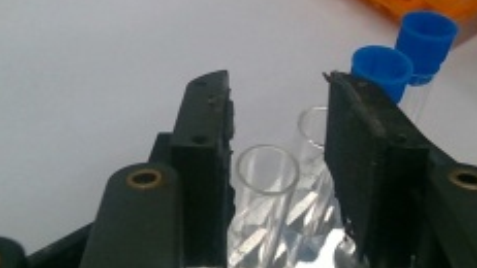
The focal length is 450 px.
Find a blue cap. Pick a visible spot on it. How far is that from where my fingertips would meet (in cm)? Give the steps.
Where the fingertips would meet: pixel (272, 111), depth ≈ 11.2 cm
Blue cap: pixel (380, 64), depth ≈ 10.9 cm
Ahead = object depth - fingertip depth = 10.9 - 11.2 = -0.3 cm
Right of the fingertips ≈ 2.6 cm
Down from the fingertips ≈ -1.1 cm
Straight-line distance = √(ahead² + right² + down²) = √((-0.3)² + 2.6² + (-1.1)²) = 2.8 cm
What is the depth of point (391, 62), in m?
0.111
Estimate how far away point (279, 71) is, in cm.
30.6
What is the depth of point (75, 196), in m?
0.219
